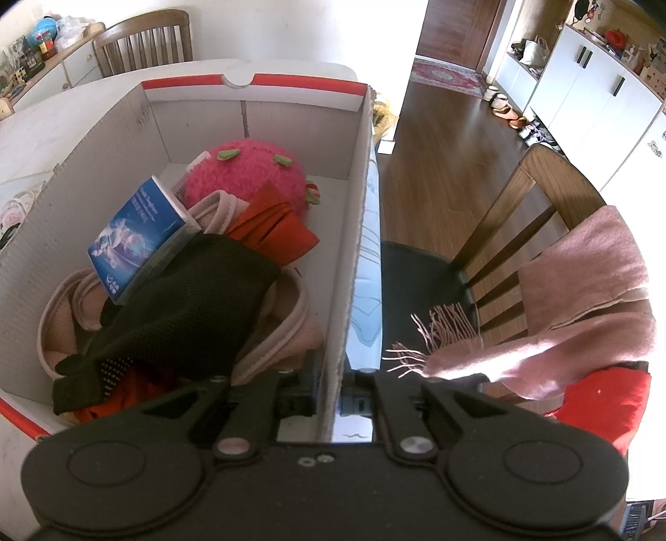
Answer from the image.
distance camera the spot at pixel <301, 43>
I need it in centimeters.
93.1 cm
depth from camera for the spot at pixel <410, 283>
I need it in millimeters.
679 mm
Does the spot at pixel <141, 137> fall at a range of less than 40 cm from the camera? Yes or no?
Yes
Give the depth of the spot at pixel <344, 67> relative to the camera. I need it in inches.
17.3 in
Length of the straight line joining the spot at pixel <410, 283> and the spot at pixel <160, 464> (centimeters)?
67.1 cm
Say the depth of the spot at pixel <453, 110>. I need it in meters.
1.749 m
